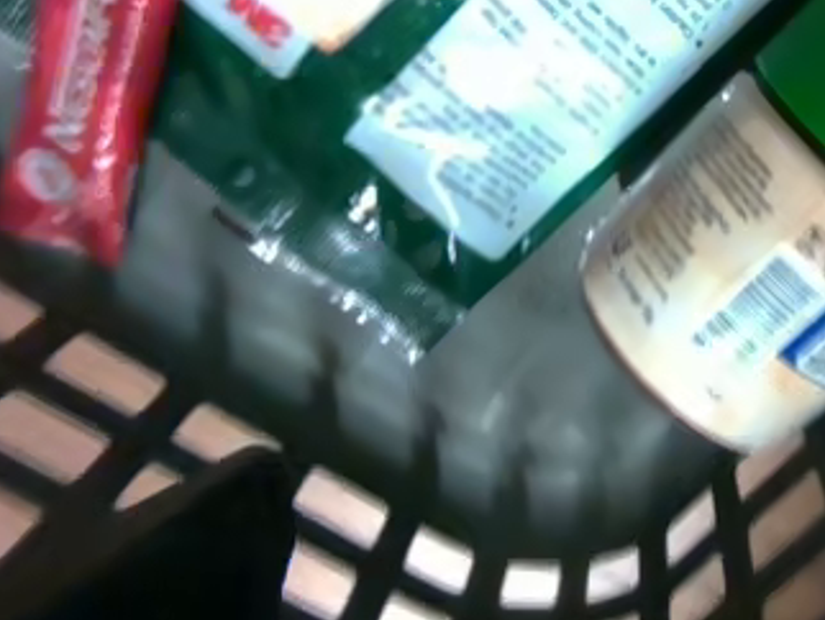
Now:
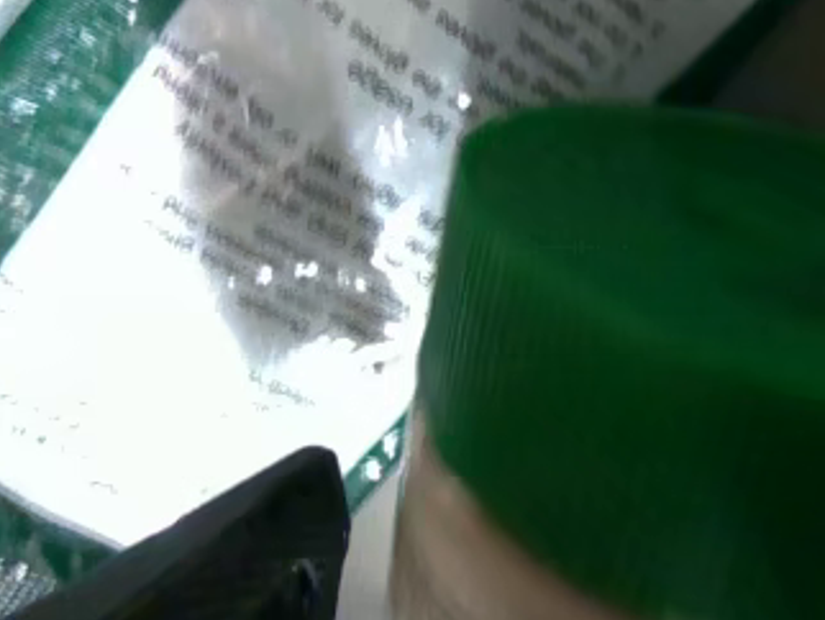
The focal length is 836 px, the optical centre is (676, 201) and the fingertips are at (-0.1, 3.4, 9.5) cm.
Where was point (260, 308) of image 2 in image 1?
[543, 87]
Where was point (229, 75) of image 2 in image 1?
out of view
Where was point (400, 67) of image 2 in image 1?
out of view
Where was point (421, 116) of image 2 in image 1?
out of view
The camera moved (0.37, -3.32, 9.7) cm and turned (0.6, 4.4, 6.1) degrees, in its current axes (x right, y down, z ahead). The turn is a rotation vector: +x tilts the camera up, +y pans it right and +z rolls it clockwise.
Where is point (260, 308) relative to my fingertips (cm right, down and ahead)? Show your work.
Same point in image 1: (543, 87)
Lens distortion: small
With the camera's turn undone = (543, 87) rotated by (-0.6, -4.4, -6.1) degrees = (465, 113)
Shift in x = 465 - 260 = 205 px
Pixels from centre = 465 - 676 = -211 px
Depth = (focal length × move right - pixels from centre × move ahead) / shift = (836 × 0.37 - (-211) × 9.7) / 205 = (309.32 - (-2046.7)) / 205 = 2356.02 / 205 = 11.5 cm
Right of the camera = (x - centre x) × depth / focal length = (260 - 676) × 11.5 / 836 = -5.7 cm
Down from the camera = (y - centre y) × depth / focal length = (308 - 201) × 11.5 / 836 = 1.5 cm
Offset = (right, down, depth) - fingertips = (-5.7, 1.5, 11.5) - (-0.1, 3.4, 9.5) = (-5.6, -1.9, 2.0) cm
Between the fingers? no
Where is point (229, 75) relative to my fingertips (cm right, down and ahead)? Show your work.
Same point in image 1: out of view, so can't triangulate
Depth by eye ≈ 9.6 cm
Right of the camera = (x - centre x) × depth / focal length = (229 - 676) × 9.6 / 836 = -5.1 cm
Down from the camera = (y - centre y) × depth / focal length = (75 - 201) × 9.6 / 836 = -1.4 cm
Offset = (right, down, depth) - fingertips = (-5.1, -1.4, 9.6) - (-0.1, 3.4, 9.5) = (-5.0, -4.8, 0.1) cm
Between the fingers? no
